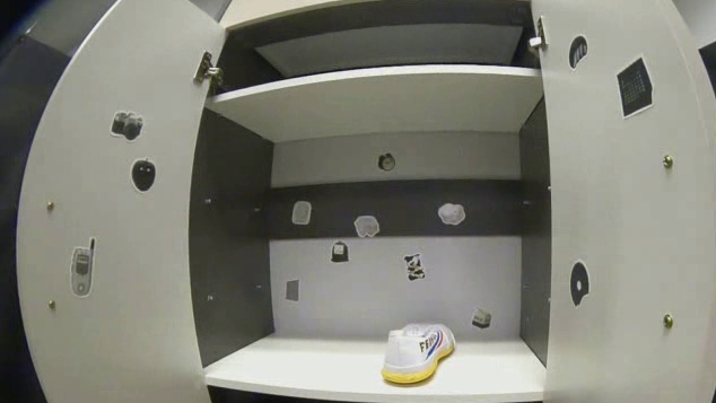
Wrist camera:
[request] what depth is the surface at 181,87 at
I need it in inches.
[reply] 17.2
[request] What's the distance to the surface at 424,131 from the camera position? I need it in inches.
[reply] 28.2
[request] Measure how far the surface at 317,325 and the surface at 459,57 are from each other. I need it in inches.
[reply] 26.9
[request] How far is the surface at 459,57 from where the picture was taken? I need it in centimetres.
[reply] 67.1
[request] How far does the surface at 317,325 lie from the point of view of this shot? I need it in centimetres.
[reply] 69.0
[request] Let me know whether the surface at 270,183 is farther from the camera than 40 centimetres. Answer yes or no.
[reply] Yes
